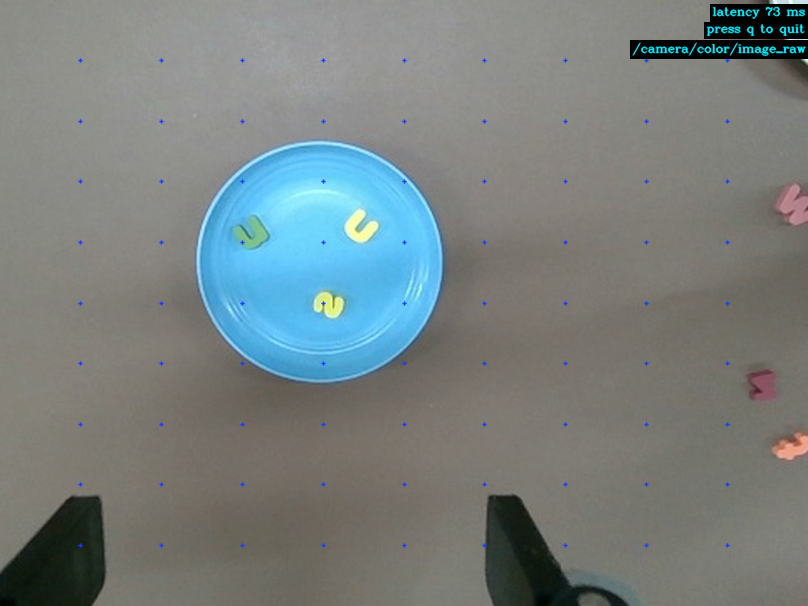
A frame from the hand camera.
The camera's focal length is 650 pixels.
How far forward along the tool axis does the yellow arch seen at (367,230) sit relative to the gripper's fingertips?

about 0.377 m

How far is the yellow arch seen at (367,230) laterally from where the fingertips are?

right 0.033 m

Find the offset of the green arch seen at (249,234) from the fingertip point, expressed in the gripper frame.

left 0.063 m, up 0.054 m, forward 0.375 m

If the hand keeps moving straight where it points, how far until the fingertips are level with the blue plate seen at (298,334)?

about 0.385 m

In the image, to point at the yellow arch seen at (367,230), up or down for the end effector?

up

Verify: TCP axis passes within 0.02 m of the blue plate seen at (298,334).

no

